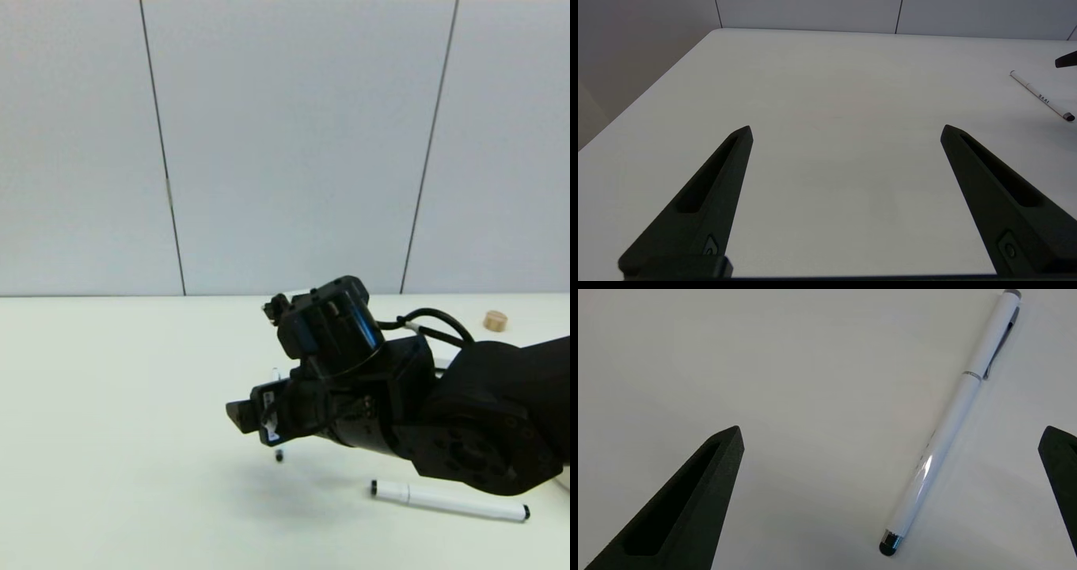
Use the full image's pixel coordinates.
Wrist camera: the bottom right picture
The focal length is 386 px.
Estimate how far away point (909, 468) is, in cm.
19.5
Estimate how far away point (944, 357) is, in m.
0.206
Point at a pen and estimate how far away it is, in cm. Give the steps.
Pixel: (943, 440)
Opposite edges: (884, 554), (1017, 290)
Size in the image = sqrt((1017 - 884)^2 + (554 - 290)^2) = 296 px
Real size ≈ 15.5 cm
Depth = focal length * real size / size in the image = 386 * 15.5 / 296 = 20.2 cm
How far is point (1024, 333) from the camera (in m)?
0.202
